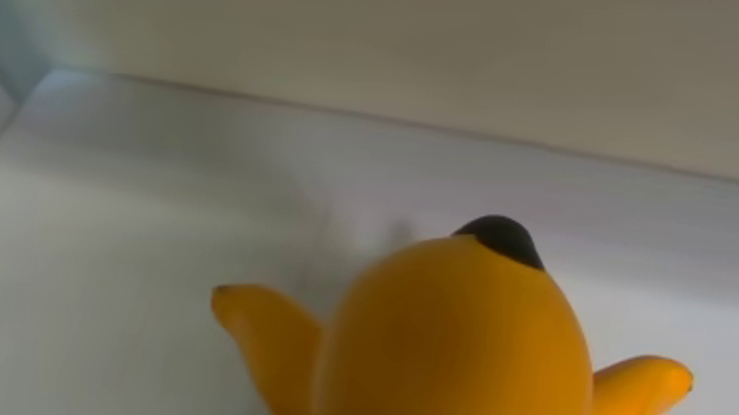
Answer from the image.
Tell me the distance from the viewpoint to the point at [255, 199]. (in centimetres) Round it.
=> 26cm
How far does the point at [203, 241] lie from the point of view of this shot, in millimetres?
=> 253mm
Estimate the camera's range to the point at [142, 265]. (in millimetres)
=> 249mm
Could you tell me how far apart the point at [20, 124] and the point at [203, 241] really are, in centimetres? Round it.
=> 11cm
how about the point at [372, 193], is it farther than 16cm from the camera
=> yep
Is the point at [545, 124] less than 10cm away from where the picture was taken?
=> nope
